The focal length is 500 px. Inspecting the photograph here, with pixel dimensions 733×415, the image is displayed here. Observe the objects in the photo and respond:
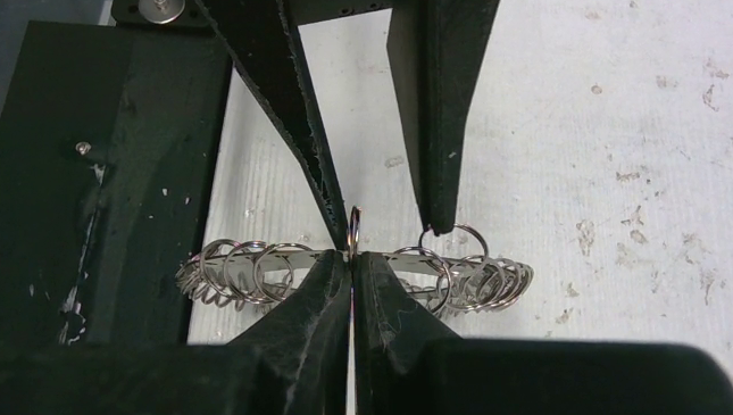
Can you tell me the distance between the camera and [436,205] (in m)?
0.148

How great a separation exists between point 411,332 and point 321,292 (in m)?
0.028

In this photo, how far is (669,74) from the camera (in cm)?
33.1

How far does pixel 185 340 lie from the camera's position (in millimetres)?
273

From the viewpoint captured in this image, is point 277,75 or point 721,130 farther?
point 721,130

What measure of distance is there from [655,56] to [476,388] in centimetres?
37.5

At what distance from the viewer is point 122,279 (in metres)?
0.278

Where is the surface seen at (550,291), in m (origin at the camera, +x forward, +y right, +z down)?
(0.287, 0.107, 0.049)

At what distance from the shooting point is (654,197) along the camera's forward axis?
12.05 inches

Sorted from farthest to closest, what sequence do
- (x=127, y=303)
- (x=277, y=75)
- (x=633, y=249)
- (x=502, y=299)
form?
(x=633, y=249)
(x=127, y=303)
(x=502, y=299)
(x=277, y=75)

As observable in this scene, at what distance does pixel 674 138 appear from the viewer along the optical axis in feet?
1.044

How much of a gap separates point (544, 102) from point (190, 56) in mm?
233

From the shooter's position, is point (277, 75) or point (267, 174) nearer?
point (277, 75)

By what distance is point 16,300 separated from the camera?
27.0cm

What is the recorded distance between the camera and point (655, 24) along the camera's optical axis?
342 mm

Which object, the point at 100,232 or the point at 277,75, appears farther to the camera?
the point at 100,232

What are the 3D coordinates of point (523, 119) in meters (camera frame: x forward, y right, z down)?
(0.317, 0.101, -0.056)

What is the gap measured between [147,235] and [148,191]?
0.089ft

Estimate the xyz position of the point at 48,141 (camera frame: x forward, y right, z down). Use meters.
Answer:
(0.297, -0.195, -0.040)

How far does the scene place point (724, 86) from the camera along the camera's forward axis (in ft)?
1.084

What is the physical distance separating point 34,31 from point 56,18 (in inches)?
0.63

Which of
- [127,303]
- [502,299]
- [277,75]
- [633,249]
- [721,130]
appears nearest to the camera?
[277,75]

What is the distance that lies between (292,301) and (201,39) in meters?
0.273
